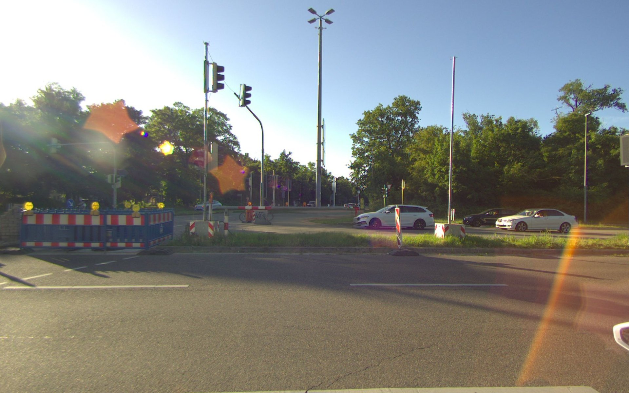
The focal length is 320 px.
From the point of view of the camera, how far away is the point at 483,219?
24.7 m

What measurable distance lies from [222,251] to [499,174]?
3698 centimetres

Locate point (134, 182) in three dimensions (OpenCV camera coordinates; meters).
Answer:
(-31.97, -2.69, 56.61)

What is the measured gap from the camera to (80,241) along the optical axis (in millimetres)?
8410

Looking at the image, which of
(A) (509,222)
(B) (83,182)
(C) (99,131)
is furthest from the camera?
(C) (99,131)

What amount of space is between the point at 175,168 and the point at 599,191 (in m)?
59.8

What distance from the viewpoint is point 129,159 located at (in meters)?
52.9

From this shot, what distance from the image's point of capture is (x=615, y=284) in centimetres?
593

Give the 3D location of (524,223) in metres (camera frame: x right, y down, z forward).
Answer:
(12.45, 1.41, 19.40)

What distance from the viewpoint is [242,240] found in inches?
372

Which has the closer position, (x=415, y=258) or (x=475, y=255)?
(x=415, y=258)

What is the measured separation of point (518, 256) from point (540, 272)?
2.14 metres

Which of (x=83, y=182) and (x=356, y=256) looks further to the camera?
(x=83, y=182)

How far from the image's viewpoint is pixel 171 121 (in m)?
58.6

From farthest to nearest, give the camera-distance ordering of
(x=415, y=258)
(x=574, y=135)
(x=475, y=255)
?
1. (x=574, y=135)
2. (x=475, y=255)
3. (x=415, y=258)

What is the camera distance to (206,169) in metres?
10.1

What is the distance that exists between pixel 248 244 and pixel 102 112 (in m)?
51.2

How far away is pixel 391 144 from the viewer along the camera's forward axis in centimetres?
6254

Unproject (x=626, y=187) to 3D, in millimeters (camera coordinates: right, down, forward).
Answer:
(33468, -1226, 34829)

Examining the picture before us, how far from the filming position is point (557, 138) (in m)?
40.2

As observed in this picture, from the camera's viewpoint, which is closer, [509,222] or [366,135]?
[509,222]

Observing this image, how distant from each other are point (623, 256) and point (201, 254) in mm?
11970

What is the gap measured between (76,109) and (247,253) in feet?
177
